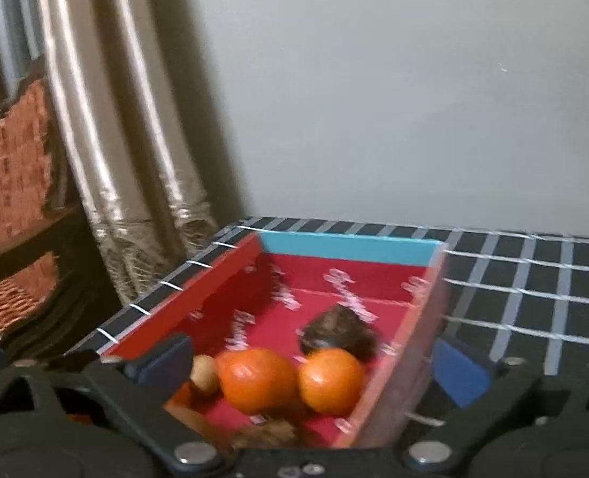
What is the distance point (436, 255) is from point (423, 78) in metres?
0.236

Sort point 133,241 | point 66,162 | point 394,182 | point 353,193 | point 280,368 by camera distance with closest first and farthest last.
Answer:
1. point 280,368
2. point 394,182
3. point 353,193
4. point 133,241
5. point 66,162

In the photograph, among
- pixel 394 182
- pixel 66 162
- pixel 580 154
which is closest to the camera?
pixel 580 154

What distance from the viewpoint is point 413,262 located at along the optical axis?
28.6cm

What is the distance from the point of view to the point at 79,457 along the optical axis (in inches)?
1.97

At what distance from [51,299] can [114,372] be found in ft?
2.459

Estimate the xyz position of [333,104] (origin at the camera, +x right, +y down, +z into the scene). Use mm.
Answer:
(48, -168, 475)

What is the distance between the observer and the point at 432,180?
44.1 centimetres

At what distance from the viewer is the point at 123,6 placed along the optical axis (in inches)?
18.85

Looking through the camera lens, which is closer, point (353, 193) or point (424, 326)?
point (424, 326)

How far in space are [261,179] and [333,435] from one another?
17.83 inches

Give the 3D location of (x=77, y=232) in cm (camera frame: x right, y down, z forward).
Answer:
(-40.5, -1.4, 66.3)

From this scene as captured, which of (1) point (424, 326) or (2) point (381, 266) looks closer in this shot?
(1) point (424, 326)

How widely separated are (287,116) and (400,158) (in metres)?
0.170

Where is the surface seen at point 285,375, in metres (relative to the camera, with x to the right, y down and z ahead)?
(-0.006, 0.077, 0.215)

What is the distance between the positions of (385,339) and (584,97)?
12.04 inches

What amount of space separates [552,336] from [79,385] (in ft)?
0.917

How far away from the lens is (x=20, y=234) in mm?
591

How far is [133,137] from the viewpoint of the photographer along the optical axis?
56.9 cm

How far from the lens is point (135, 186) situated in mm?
581

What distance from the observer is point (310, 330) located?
0.266 metres

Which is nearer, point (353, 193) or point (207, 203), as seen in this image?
point (353, 193)

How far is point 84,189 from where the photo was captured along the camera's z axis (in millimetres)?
579
